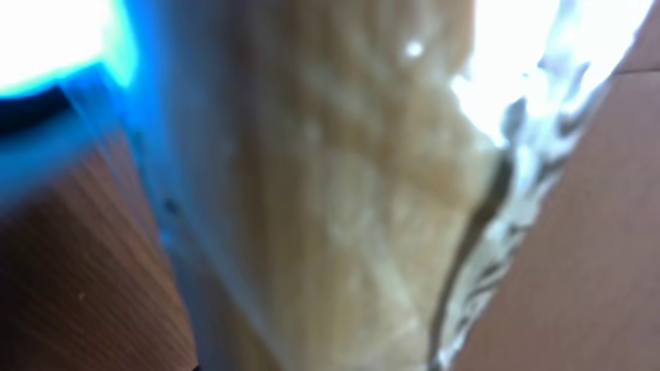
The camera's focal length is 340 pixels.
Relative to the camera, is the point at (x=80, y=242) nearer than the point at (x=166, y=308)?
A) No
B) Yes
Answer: B) Yes
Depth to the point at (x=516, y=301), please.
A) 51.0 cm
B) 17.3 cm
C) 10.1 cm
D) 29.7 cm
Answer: D) 29.7 cm
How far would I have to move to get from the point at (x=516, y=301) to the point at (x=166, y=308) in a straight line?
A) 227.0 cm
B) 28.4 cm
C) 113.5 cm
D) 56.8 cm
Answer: B) 28.4 cm
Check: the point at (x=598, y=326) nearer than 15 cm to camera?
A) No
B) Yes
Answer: A) No
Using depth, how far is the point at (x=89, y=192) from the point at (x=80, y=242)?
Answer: 2.1 cm
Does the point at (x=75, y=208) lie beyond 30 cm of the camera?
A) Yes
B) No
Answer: B) No
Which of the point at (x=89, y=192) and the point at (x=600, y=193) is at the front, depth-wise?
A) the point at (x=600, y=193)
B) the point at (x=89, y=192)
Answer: B) the point at (x=89, y=192)
